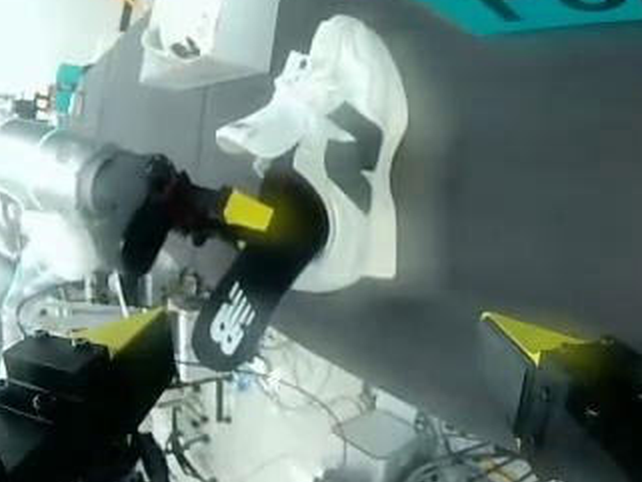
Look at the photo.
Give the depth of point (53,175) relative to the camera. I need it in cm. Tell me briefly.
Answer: About 38.2 cm from the camera.
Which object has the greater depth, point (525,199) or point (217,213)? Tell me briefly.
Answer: That's point (217,213).
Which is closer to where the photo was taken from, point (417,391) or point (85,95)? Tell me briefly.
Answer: The closer one is point (417,391).
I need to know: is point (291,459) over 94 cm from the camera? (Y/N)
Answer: Y
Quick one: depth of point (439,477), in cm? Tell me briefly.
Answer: Looks like 106.2 cm.
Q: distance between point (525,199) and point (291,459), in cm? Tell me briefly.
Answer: Just about 205.4 cm.
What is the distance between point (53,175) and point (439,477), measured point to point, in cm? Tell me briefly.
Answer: My estimate is 119.2 cm.
